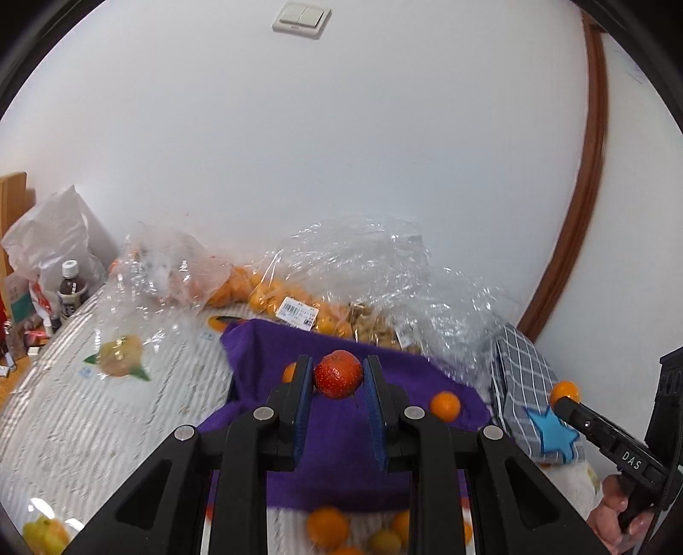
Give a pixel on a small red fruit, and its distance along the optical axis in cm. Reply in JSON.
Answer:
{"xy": [339, 374], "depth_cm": 10.9}

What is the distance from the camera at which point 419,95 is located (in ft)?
1.206

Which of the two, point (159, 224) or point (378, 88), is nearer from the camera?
point (378, 88)

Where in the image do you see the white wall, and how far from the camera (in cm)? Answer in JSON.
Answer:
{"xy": [341, 170], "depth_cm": 42.3}

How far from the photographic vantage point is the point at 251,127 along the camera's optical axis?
0.365 metres

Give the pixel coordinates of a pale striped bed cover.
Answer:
[86,410]

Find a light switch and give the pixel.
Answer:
(301,18)

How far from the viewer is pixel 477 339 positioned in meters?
0.397

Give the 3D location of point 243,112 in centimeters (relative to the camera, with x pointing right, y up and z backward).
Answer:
(-16.1, 31.7, -34.9)

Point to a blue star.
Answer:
[553, 429]

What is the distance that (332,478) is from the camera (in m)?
0.198

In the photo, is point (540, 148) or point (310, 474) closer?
point (310, 474)

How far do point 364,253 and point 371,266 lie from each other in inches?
0.98

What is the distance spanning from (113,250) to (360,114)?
568 mm

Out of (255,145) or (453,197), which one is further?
(453,197)

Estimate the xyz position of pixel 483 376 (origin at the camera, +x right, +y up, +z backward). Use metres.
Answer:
(0.235, -0.128, -0.360)

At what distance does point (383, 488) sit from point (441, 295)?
321mm

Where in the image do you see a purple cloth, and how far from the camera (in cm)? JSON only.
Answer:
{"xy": [341, 448], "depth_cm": 23.3}

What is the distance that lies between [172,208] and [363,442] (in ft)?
1.605

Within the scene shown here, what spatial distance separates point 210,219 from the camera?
0.424 meters

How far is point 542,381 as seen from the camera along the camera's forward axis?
1.338 feet

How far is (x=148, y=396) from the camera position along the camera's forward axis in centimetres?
19.7

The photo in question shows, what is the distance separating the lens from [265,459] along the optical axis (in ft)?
0.216
